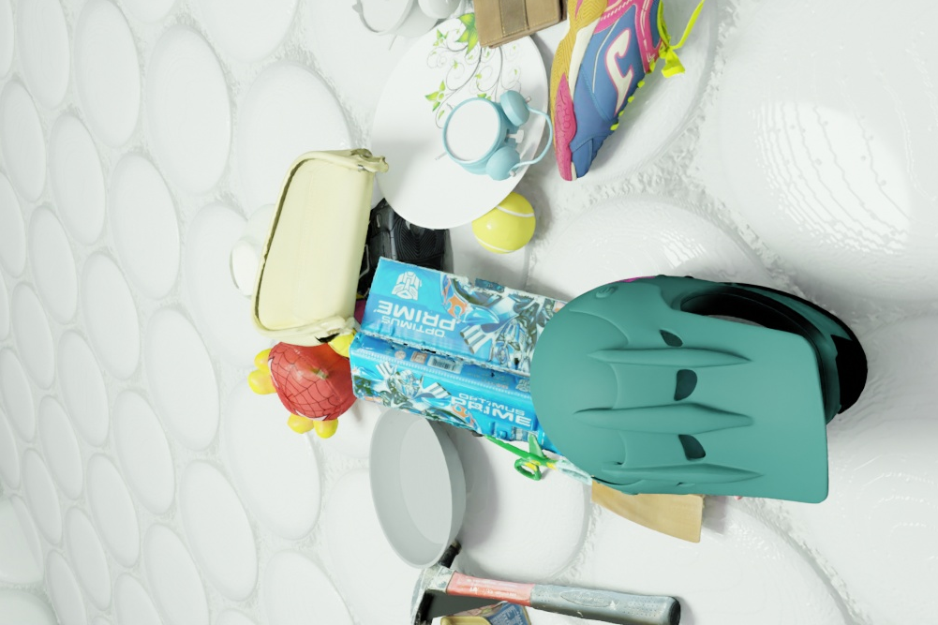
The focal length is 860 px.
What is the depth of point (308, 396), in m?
1.10
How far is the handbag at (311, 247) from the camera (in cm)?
97.3
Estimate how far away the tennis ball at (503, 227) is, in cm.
88.6
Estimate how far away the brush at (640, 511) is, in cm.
83.2
